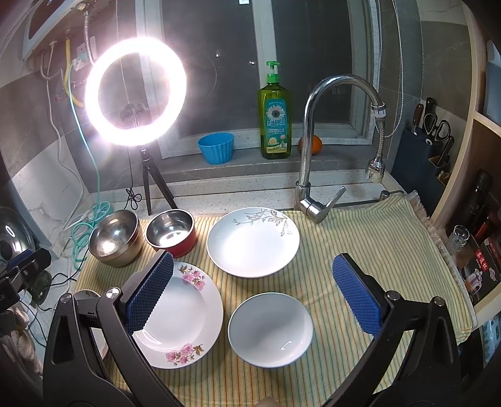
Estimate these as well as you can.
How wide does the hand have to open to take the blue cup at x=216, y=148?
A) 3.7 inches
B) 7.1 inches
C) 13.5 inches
A) 3.7 inches

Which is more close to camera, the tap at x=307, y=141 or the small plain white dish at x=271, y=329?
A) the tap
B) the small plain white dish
B) the small plain white dish

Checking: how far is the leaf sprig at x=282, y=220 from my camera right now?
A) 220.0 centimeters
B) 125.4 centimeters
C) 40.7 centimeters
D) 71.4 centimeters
C) 40.7 centimeters

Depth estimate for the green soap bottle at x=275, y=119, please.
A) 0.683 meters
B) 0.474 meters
B) 0.474 meters

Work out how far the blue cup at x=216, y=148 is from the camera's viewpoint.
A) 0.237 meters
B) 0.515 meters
B) 0.515 meters

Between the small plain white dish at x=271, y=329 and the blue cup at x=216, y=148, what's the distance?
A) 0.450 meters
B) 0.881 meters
A) 0.450 meters

